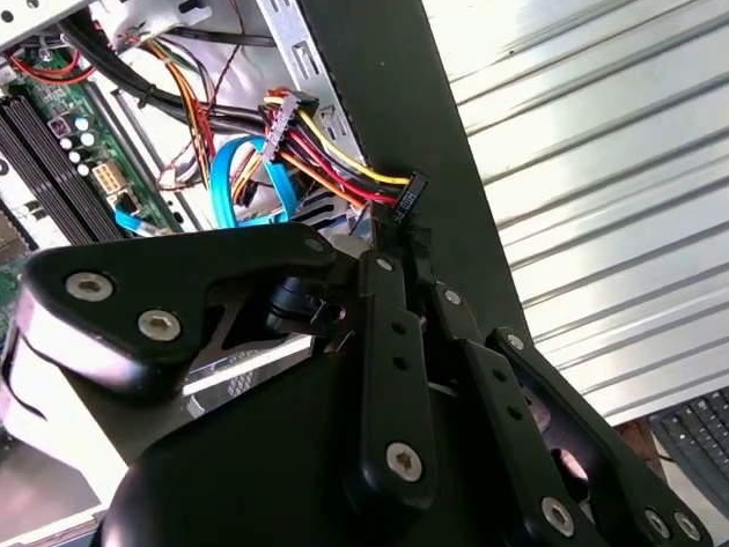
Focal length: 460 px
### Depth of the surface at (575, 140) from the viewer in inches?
Around 13.3 inches.

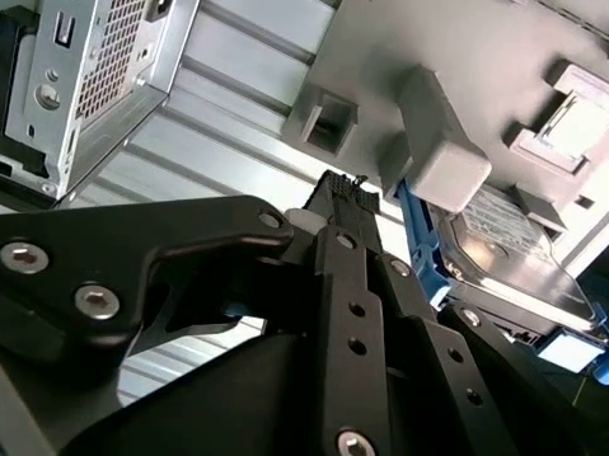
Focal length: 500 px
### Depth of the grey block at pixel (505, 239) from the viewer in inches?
Around 11.4 inches.

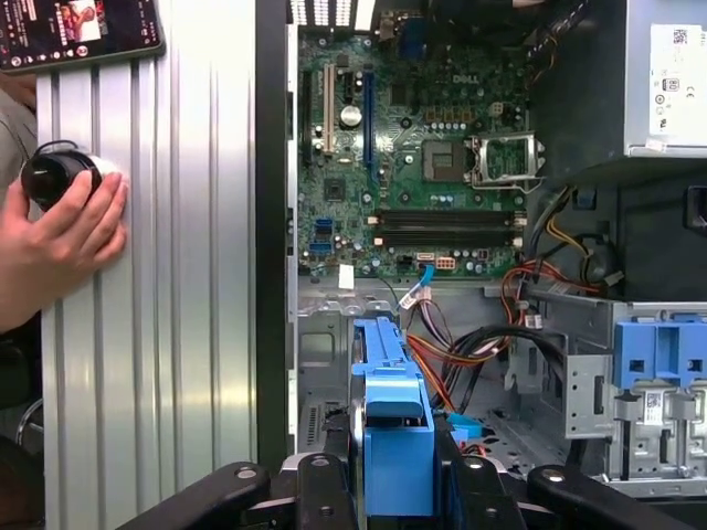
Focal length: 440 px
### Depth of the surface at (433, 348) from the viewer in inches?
Around 15.6 inches.

